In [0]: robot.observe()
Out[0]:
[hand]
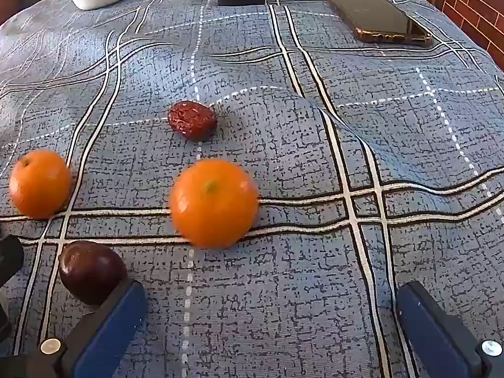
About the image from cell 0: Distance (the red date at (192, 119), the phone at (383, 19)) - 226mm
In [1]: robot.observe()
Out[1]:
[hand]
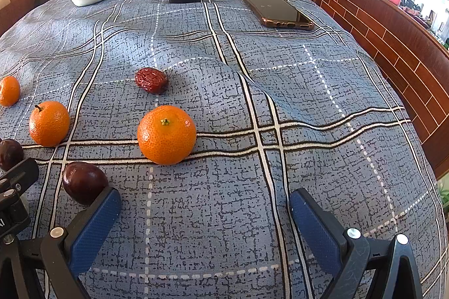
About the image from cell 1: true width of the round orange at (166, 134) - 34mm
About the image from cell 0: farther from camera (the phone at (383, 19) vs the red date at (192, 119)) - the phone
